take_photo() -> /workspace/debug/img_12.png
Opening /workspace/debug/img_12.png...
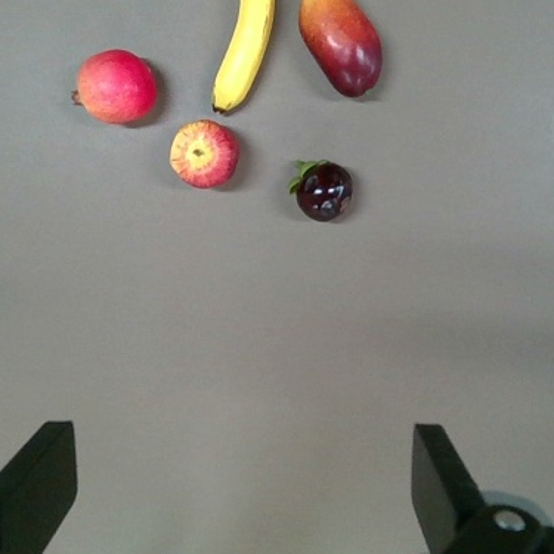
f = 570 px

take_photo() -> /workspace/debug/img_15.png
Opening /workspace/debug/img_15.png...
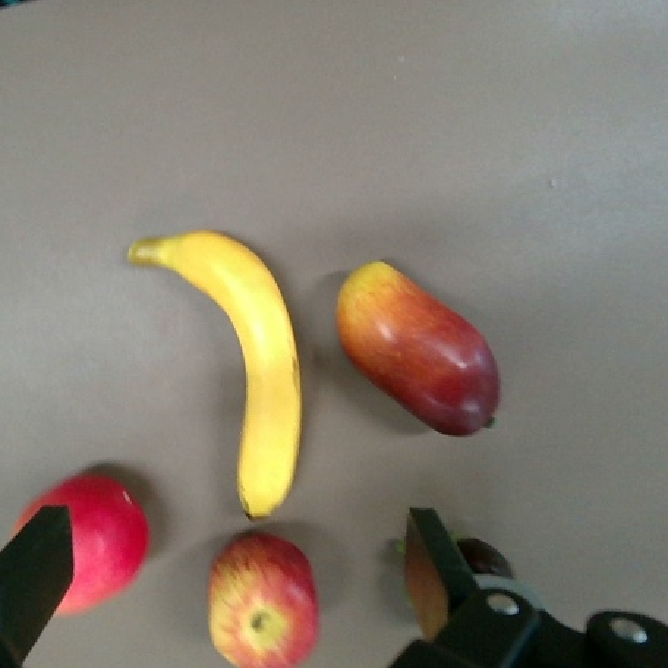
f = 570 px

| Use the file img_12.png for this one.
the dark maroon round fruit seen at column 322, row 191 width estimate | 2.4 inches |
